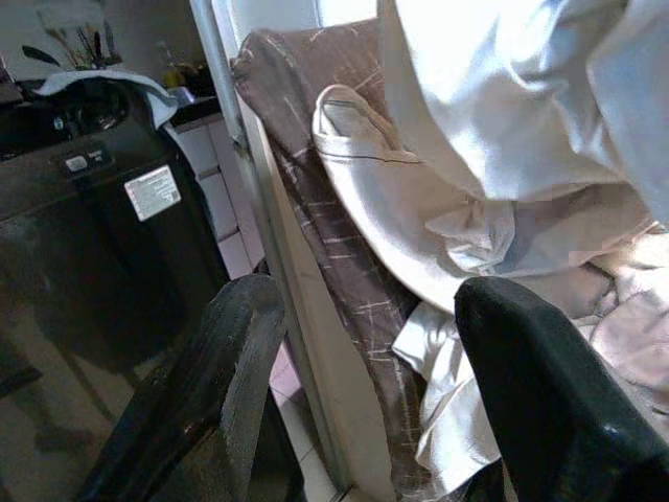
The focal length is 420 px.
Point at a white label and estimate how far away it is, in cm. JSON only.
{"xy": [152, 192], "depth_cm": 48.9}
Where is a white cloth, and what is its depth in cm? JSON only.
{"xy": [530, 99], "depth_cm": 18.4}
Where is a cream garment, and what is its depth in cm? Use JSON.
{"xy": [435, 235], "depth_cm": 32.0}
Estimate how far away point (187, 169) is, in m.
0.527
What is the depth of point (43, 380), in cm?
43.4
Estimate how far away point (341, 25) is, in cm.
36.3
